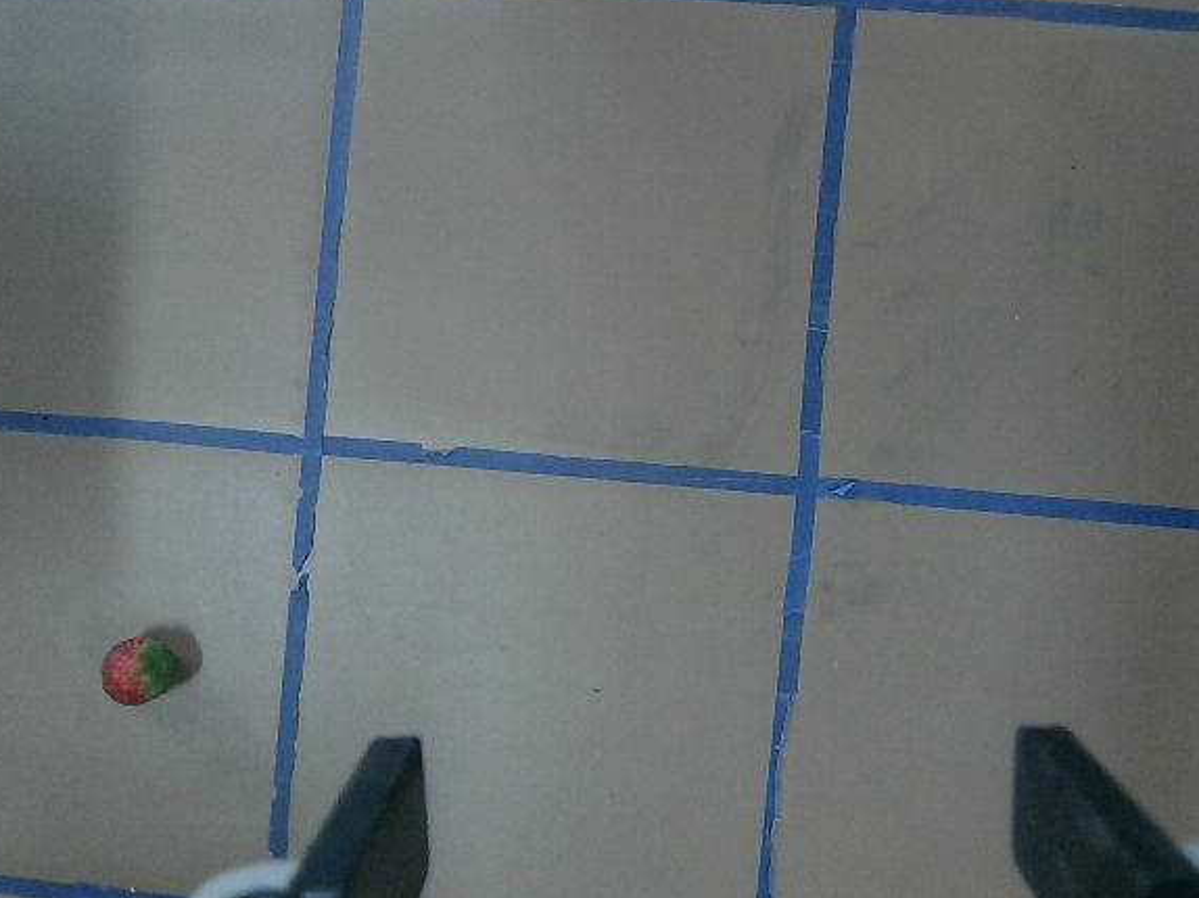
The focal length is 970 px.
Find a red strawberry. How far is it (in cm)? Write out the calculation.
Location: (143, 669)
Endpoints: (140, 637), (140, 702)
Size in pixels = 702 - 637 = 65 px
Actual size: about 3.0 cm
Distance = focal length * actual size / size in pixels = 970 * 3.0 / 65 = 44.8 cm
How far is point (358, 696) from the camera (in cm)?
48.0
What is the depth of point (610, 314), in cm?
47.5
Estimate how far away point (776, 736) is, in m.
0.473
